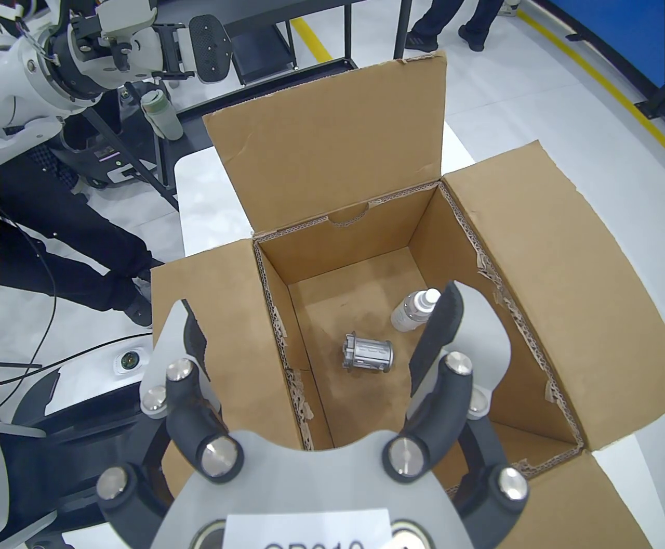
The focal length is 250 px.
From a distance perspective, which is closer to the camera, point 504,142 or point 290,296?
point 290,296

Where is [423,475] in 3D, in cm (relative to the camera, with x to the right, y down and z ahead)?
(2.2, 4.5, 5.6)

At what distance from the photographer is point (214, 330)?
9.55 inches

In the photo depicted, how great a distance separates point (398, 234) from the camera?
0.38 m

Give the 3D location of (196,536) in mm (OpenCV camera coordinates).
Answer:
(-25, 49, 45)

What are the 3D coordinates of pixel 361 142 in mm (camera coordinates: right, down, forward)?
(35, -132, 244)

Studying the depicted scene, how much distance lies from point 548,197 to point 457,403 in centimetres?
30.9

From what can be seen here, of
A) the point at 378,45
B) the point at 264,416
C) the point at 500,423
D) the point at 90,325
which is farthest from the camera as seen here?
the point at 378,45

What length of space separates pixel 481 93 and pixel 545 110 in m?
0.37

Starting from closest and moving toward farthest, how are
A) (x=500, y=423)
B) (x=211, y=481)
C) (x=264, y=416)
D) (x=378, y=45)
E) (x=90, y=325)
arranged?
(x=211, y=481) < (x=264, y=416) < (x=500, y=423) < (x=90, y=325) < (x=378, y=45)

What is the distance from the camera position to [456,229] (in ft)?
0.92

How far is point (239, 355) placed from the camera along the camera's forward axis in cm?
23.5

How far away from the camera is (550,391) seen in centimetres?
21.7

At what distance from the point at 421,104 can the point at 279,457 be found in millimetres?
291

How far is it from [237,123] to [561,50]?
256.1cm

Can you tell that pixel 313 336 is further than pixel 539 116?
No

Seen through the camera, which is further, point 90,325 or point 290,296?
point 90,325

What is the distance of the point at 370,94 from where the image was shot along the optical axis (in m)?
0.22

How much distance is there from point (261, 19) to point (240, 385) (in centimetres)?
67.7

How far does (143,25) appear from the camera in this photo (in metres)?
0.20

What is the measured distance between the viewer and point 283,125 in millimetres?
224

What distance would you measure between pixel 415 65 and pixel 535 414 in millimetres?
360

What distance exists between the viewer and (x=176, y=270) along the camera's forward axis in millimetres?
269
